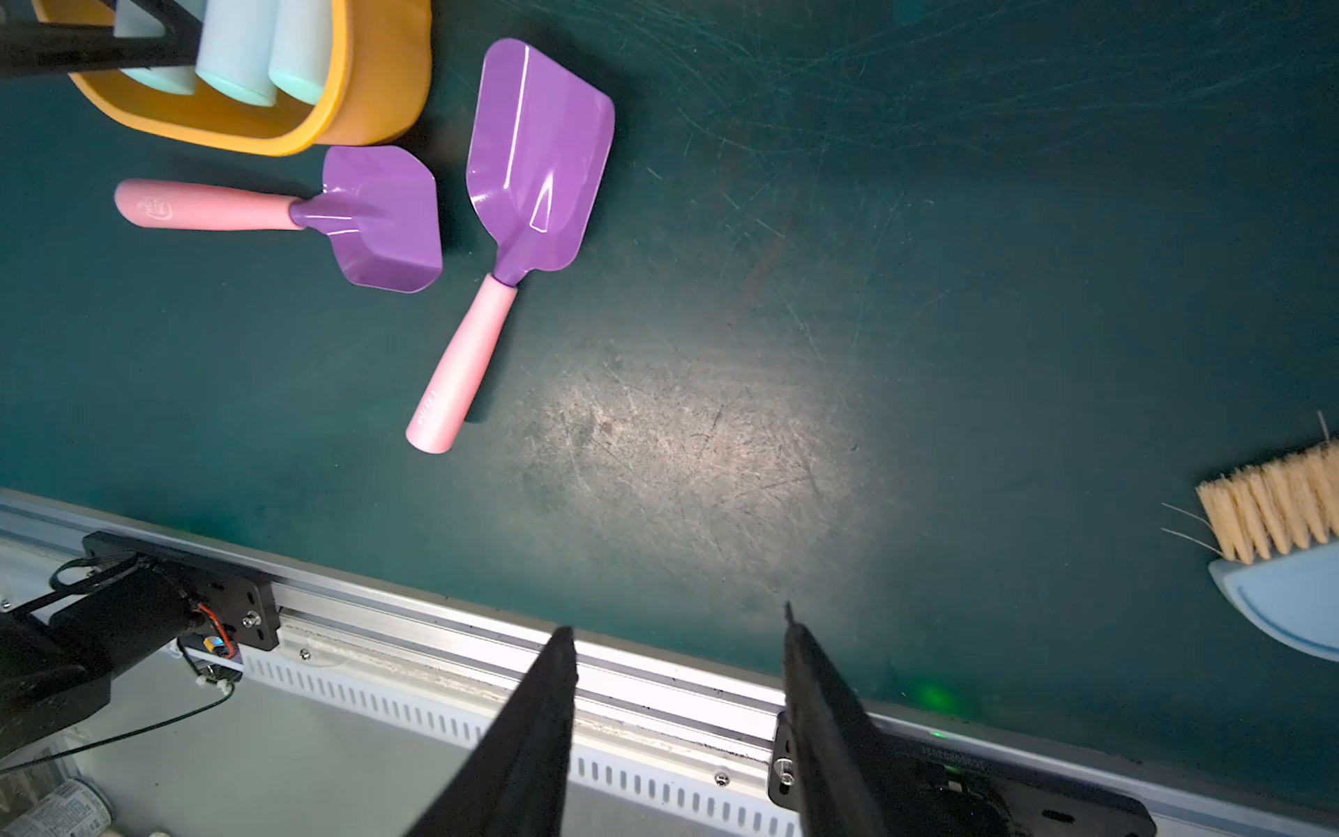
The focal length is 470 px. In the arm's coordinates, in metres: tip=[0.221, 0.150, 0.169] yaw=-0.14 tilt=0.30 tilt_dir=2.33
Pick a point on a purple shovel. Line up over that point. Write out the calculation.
Purple shovel: at (541, 141)
Where the gripper would land: (746, 410)
Offset right in the picture ≈ -0.101 m
Offset up in the picture ≈ 0.122 m
Picture right, in the arm's axes = (cos(yaw), sin(yaw)) = (cos(-0.14), sin(-0.14)) = (0.990, -0.140)
Picture up, in the arm's axes = (-sin(yaw), cos(yaw)) = (0.140, 0.990)
Move = offset right × picture right + offset up × picture up = -0.101 × (0.990, -0.140) + 0.122 × (0.140, 0.990) = (-0.083, 0.135) m
Target = tip + move = (0.221, 0.150) + (-0.083, 0.135) = (0.138, 0.285) m
Distance to move = √((-0.083)² + 0.135²) = 0.158 m
Lined up before moving (within 0.02 m)? 0.158 ≥ 0.02, so no
